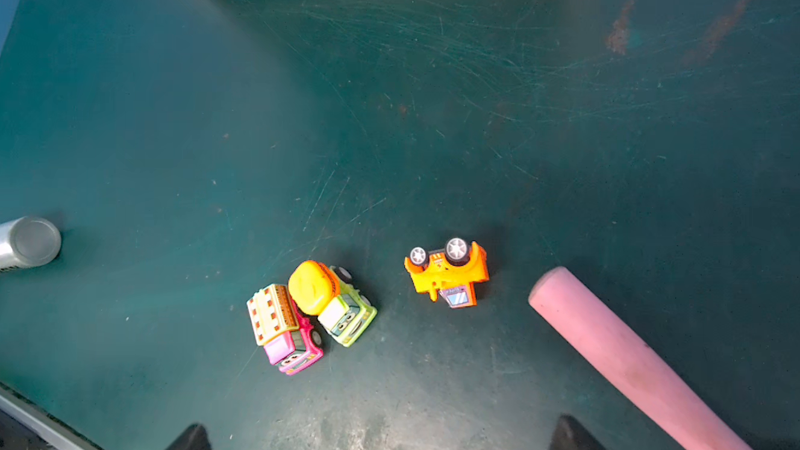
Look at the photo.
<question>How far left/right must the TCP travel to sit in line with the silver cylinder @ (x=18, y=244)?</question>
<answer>Left: 334 millimetres.</answer>
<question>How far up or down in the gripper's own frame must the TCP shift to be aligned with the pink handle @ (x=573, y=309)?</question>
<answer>Down: 40 millimetres.</answer>
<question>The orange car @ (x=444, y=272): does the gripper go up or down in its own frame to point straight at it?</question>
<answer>Down.</answer>
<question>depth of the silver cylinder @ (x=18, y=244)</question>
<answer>389 millimetres.</answer>
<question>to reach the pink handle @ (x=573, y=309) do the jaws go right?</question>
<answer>Yep.</answer>
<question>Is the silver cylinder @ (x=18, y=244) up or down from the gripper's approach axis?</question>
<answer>Down.</answer>
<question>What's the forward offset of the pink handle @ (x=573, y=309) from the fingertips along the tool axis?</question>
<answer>93 millimetres.</answer>
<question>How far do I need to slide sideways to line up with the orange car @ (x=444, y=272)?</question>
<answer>Right: 44 millimetres.</answer>
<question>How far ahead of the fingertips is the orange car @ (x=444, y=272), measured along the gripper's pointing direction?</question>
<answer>124 millimetres.</answer>
